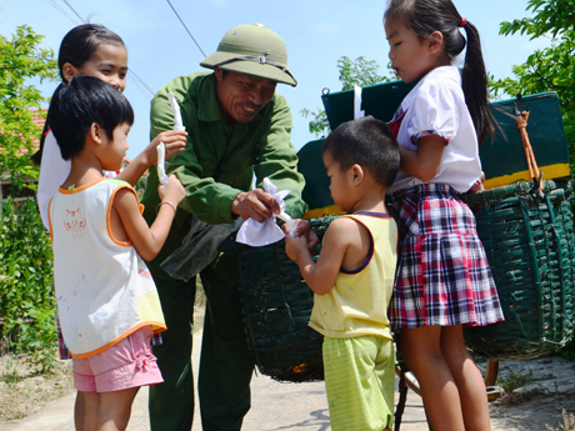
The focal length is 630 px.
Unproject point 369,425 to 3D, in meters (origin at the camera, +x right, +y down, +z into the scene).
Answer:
(0.26, 0.66, 2.00)

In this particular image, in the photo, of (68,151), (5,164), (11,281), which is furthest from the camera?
(5,164)

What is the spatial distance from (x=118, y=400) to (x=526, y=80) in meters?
5.35

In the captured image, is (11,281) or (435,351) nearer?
(435,351)

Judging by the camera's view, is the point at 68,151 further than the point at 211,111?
No

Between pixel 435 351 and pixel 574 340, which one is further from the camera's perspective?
pixel 574 340

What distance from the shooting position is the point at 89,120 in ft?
6.89

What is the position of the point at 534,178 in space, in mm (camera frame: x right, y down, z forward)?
(875, -133, 2242)

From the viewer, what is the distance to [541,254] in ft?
7.25

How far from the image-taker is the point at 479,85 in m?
2.39

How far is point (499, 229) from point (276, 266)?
80 centimetres

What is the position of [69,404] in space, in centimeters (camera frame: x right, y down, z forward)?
(-156, 135, 454)

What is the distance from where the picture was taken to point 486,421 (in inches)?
88.1

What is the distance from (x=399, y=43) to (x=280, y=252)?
0.90 m

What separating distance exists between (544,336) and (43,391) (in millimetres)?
3949

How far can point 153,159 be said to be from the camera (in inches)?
89.3

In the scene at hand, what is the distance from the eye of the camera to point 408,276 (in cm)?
218

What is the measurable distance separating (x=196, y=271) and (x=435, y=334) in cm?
102

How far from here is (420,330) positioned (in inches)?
86.4

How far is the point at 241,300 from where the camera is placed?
7.84 feet

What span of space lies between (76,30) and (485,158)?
1.75 metres

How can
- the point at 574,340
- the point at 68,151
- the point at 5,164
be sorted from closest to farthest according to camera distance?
the point at 68,151, the point at 574,340, the point at 5,164

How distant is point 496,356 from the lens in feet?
7.72
